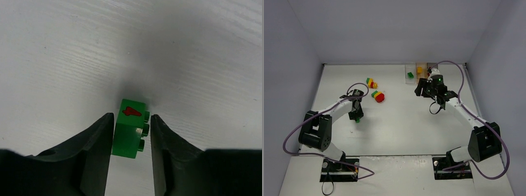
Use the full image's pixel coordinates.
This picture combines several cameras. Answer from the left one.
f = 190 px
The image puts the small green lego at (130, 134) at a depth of 13 cm.
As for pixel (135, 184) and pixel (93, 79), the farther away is pixel (135, 184).
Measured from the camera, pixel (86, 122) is 17 cm away.
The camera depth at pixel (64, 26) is 13 cm.
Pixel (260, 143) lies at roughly 16 cm from the camera.
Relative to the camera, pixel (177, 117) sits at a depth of 16 cm.
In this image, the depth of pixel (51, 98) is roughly 16 cm.
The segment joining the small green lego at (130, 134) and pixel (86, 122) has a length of 5 cm.
